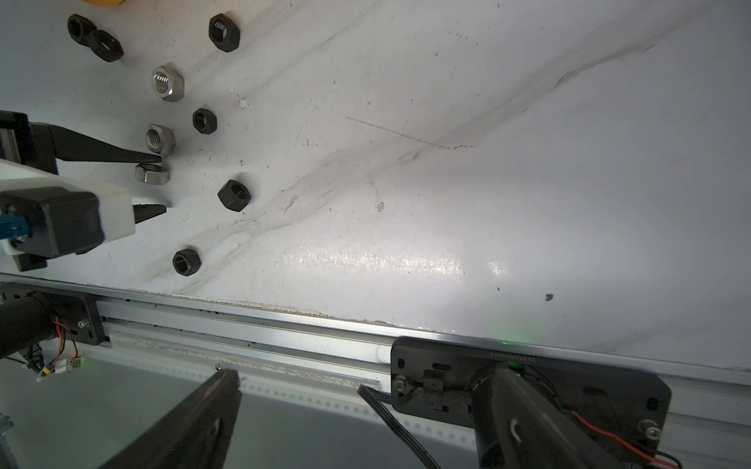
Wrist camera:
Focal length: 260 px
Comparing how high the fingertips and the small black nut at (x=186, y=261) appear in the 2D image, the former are lower.
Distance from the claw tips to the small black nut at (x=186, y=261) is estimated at 25.8 cm.
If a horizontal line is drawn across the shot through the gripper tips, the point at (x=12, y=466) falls below it.
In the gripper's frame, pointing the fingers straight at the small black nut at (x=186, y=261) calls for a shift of 18.8 cm to the left and 5.6 cm down.
